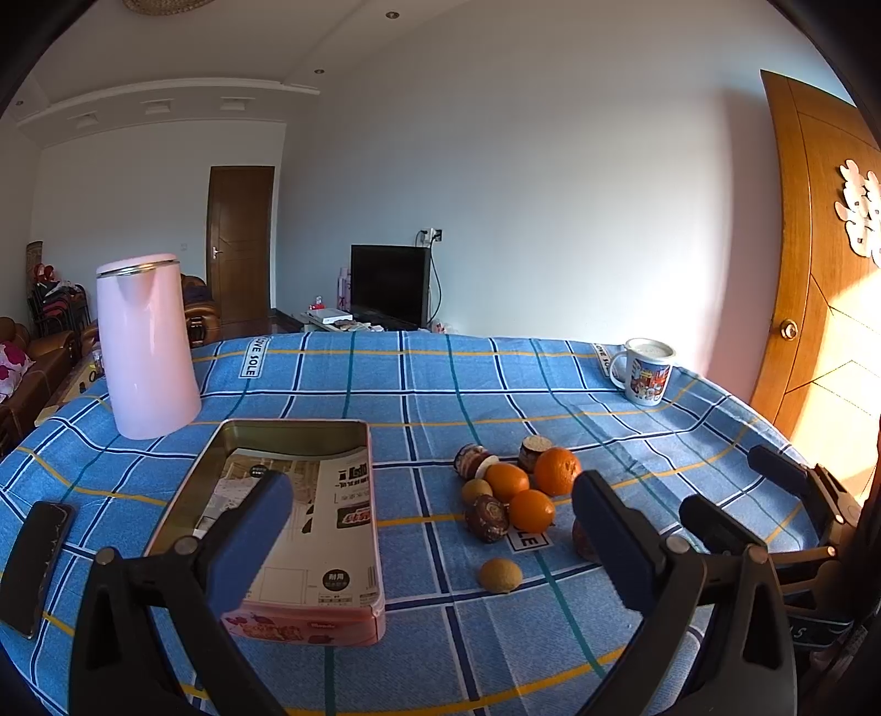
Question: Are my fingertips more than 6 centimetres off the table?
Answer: Yep

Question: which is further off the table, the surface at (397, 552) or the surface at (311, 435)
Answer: surface at (311, 435)

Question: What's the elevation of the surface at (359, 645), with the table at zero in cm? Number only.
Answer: 0.0

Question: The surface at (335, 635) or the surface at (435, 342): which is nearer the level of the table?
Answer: surface at (335, 635)

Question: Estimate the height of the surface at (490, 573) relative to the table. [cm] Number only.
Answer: 1.6

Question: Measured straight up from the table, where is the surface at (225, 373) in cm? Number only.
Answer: 1.8

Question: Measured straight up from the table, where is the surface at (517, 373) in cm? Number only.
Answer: 1.8

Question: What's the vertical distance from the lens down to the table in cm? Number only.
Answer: 20.7

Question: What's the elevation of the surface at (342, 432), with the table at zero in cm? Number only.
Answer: 3.1

